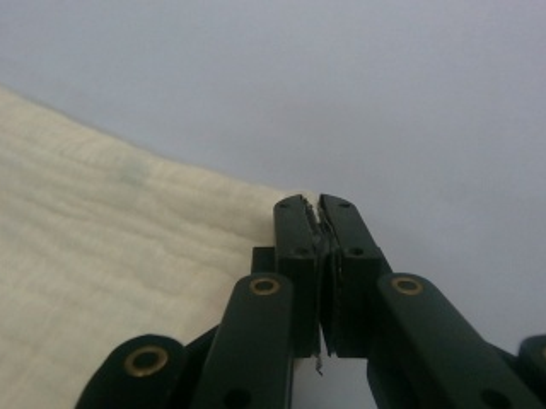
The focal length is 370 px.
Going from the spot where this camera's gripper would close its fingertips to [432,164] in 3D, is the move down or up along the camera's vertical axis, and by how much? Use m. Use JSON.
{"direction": "up", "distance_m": 0.024}

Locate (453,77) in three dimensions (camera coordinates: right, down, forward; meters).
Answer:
(0.090, -0.063, 0.183)

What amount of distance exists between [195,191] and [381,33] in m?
0.138

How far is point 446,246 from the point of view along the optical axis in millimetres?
139

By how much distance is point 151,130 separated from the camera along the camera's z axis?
0.172m

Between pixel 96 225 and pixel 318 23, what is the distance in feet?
0.514

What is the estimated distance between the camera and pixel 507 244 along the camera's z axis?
0.139 metres

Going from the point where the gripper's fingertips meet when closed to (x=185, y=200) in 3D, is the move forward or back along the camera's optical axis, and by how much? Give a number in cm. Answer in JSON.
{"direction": "forward", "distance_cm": 3.2}

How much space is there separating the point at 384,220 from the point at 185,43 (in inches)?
5.58

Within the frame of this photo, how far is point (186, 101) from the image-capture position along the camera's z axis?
0.180m

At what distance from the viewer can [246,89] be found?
182mm

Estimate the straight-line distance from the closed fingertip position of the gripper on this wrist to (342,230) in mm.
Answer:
26

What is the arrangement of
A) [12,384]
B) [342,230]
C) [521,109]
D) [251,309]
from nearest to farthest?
[251,309] → [342,230] → [12,384] → [521,109]

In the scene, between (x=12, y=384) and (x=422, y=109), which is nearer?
(x=12, y=384)

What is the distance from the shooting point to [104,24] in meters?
0.210

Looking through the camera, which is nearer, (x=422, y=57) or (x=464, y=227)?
(x=464, y=227)

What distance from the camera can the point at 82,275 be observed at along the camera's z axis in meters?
0.140

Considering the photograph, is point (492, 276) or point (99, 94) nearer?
point (492, 276)

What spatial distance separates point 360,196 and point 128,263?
9.3cm

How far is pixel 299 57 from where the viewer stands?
0.631 feet

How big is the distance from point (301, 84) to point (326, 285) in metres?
0.126

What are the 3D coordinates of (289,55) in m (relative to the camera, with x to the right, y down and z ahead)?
(0.009, -0.078, 0.193)

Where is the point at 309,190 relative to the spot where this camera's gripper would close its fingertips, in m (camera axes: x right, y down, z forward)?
(0.004, -0.012, 0.041)

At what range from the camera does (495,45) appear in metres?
0.194

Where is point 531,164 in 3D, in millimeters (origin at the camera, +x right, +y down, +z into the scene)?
(111, -17, 156)

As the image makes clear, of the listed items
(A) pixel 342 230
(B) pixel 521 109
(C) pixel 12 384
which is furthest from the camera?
(B) pixel 521 109

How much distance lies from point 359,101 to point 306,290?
12.3 centimetres
